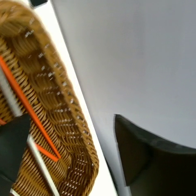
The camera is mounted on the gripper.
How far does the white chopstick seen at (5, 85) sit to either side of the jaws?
7.7 centimeters to the left.
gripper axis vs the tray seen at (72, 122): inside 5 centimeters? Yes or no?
No.
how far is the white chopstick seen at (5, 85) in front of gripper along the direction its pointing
4.5 centimeters.
